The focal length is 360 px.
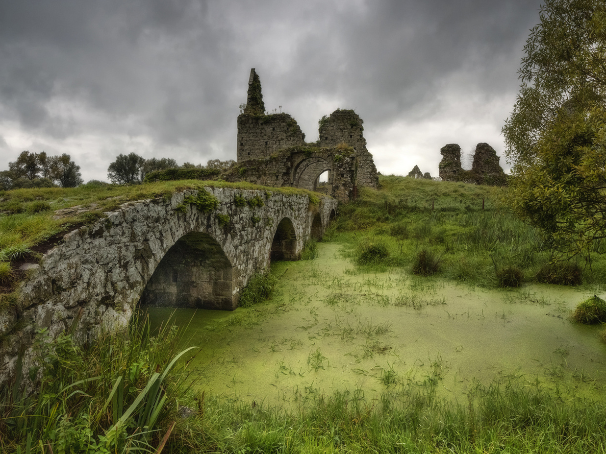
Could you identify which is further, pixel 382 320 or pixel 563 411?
pixel 382 320

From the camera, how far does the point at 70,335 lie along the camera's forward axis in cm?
273

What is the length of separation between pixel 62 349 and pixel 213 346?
224 cm

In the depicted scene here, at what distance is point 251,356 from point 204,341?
32.2 inches

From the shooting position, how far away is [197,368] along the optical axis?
416cm

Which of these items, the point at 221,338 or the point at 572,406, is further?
the point at 221,338

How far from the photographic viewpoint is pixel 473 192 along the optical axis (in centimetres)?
1910

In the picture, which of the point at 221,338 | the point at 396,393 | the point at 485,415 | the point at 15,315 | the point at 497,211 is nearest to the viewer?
the point at 15,315

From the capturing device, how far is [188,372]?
3.03 m

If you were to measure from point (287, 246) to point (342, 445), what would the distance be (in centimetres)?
743

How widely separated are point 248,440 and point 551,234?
14.5 ft

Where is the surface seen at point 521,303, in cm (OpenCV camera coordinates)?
(383, 134, 598)

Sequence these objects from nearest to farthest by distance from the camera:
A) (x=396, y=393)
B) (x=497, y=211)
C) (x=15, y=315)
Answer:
(x=15, y=315) < (x=396, y=393) < (x=497, y=211)

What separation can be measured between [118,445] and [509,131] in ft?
27.4

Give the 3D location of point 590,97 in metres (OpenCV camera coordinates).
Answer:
(4.36, -1.96, 5.06)

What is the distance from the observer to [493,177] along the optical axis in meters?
24.6

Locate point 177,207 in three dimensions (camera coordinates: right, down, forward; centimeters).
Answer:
(-150, -23, 447)

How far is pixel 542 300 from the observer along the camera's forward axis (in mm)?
5988

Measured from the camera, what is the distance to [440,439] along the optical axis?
2.66 meters

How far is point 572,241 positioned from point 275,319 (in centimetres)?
430

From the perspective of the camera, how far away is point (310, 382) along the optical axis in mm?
3835

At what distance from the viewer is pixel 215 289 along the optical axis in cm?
613

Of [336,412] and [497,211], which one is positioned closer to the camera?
[336,412]
